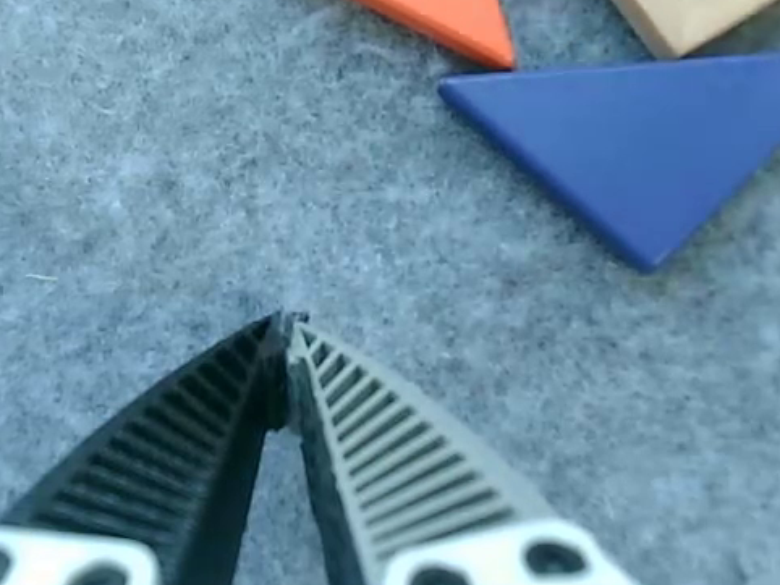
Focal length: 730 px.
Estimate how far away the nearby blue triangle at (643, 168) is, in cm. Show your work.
True size ≈ 3.4 cm
Opposite edges: (636, 63), (650, 269)
Size in pixels = √((650 - 636)² + (269 - 63)²) = 206 px
Distance = focal length × true size / size in pixels = 730 × 3.4 / 206 = 12.0 cm
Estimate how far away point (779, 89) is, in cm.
11.7
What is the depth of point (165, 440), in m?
0.096
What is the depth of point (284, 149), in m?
0.139
